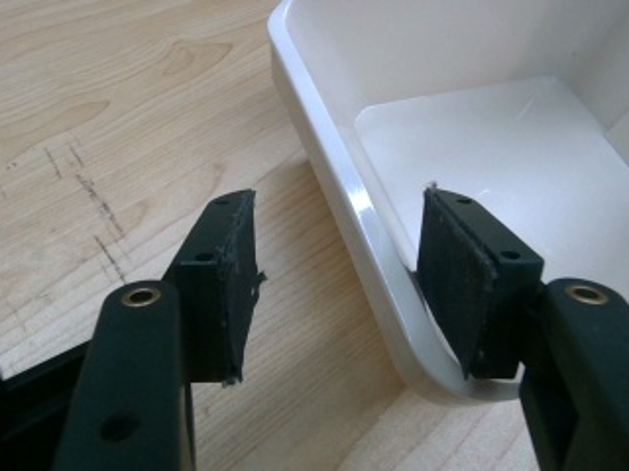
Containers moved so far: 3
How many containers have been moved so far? 3 containers
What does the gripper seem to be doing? Gripping the container by its edge
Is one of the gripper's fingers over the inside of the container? Yes, the right finger is inside the container's rim.
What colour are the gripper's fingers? Black
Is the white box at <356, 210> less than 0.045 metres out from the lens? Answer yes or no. no
